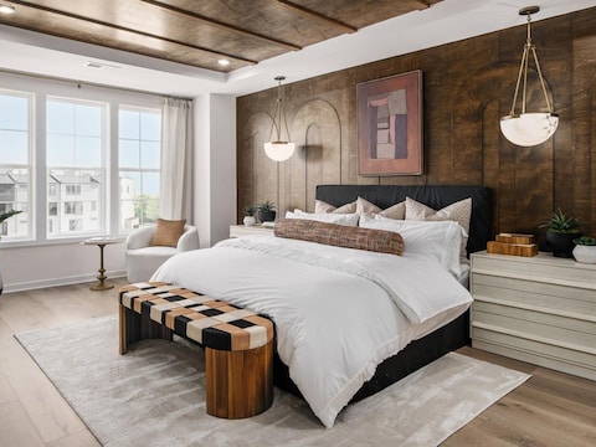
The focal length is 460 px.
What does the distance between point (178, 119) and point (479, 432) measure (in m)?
5.24

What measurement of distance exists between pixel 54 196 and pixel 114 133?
1107 millimetres

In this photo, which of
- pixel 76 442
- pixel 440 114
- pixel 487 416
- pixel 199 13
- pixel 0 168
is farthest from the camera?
pixel 0 168

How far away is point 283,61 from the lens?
4.66m

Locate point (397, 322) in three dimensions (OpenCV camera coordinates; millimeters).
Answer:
(578, 575, 2695)

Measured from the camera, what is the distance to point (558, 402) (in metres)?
2.62

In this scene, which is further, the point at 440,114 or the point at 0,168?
the point at 0,168

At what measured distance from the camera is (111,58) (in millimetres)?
4375

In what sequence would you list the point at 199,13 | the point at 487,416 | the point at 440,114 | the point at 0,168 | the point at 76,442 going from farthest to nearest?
the point at 0,168
the point at 440,114
the point at 199,13
the point at 487,416
the point at 76,442

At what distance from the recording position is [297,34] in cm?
396

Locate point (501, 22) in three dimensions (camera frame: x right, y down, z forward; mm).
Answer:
(1534, -1522, 3565)

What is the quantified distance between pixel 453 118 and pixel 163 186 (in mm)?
3836

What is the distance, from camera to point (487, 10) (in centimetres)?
332

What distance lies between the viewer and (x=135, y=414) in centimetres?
232

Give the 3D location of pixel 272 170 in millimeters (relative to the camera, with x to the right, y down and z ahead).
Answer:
(-330, -671, 5776)

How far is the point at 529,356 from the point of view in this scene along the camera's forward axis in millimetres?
3201

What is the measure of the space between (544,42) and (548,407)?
8.45 ft

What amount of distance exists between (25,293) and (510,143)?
5.08 metres

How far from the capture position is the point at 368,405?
2497 millimetres

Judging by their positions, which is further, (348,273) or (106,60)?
(106,60)

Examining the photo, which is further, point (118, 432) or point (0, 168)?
point (0, 168)

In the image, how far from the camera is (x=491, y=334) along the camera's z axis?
3.38 meters

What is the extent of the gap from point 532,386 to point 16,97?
18.6ft
